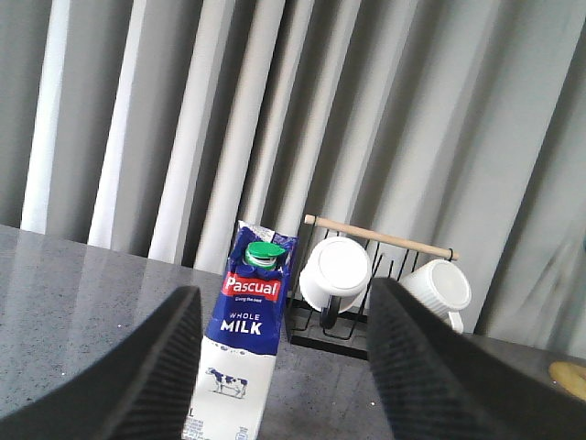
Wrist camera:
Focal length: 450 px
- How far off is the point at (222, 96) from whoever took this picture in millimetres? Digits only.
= 792
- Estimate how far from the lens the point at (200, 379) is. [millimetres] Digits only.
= 406
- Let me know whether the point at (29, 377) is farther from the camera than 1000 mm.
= no
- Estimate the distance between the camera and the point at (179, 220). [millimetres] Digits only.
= 801
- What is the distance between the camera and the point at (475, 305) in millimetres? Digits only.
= 882
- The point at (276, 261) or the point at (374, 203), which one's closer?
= point at (276, 261)
